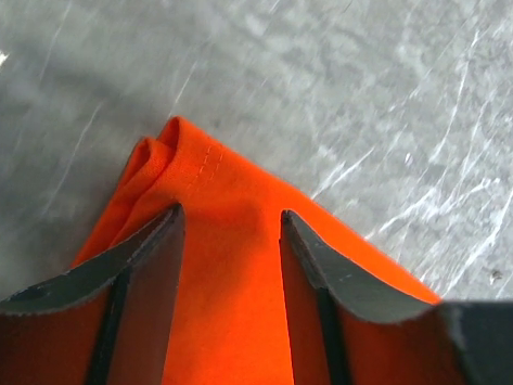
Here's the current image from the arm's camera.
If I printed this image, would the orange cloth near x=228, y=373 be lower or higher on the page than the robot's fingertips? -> In the image, the orange cloth near x=228, y=373 appears lower than the robot's fingertips.
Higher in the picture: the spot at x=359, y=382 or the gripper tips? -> The gripper tips are higher in the picture.
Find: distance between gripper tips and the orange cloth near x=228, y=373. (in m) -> I estimate 0.079m.
